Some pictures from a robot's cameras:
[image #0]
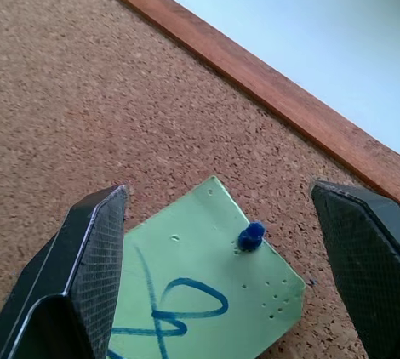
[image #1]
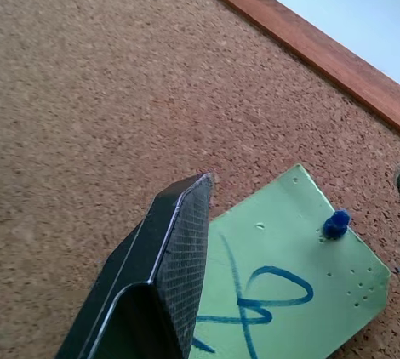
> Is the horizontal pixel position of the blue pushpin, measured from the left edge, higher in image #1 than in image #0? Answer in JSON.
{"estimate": "yes"}
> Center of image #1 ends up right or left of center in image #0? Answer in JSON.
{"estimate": "left"}
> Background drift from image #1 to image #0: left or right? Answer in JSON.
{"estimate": "left"}
